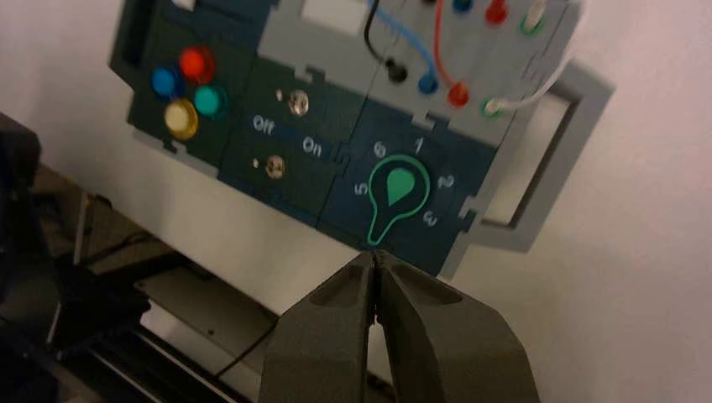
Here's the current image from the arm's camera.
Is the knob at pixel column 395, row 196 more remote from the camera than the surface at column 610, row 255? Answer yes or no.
no
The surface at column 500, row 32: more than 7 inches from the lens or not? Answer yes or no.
yes
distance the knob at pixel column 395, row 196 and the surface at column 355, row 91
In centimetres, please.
roughly 8.6 centimetres
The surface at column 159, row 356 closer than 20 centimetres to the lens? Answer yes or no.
no
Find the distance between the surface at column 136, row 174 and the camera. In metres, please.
About 0.444 metres from the camera.
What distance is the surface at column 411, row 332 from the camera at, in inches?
Roughly 3.4 inches from the viewpoint.
